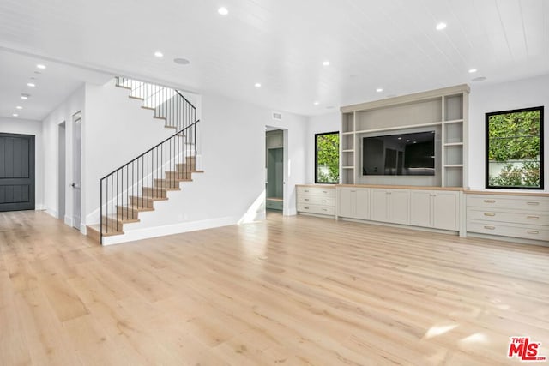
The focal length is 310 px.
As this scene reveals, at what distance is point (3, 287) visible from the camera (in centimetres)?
306

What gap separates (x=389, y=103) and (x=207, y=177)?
14.3 feet

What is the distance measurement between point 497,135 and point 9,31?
764 centimetres

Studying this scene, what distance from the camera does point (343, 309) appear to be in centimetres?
257

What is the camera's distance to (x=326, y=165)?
8758 mm

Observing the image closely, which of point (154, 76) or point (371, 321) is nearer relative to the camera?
point (371, 321)

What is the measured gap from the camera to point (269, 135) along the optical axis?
985cm

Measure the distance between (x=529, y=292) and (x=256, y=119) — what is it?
19.4 ft

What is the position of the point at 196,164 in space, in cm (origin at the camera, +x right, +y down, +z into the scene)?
(-163, -39, 634)

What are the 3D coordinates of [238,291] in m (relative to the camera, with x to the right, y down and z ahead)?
(-0.35, 1.05, 2.97)

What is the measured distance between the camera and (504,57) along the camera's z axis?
4.42 m

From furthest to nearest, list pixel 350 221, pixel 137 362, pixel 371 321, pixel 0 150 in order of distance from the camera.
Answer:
pixel 0 150 → pixel 350 221 → pixel 371 321 → pixel 137 362

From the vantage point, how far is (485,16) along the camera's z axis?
332 centimetres

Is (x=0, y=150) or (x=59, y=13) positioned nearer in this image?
(x=59, y=13)

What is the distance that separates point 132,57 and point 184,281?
3285 millimetres

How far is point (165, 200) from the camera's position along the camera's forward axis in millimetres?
5719

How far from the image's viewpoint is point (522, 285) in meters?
3.12

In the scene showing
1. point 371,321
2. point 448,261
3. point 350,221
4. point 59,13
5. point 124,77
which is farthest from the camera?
point 350,221

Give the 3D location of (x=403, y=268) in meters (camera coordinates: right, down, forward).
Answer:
(1.55, 1.03, 3.68)

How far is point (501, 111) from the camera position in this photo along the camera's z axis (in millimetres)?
5668

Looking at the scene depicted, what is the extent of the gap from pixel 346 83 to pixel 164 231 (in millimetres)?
4353

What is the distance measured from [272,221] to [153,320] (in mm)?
5049

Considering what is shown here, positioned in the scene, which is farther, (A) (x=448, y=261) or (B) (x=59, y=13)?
(A) (x=448, y=261)
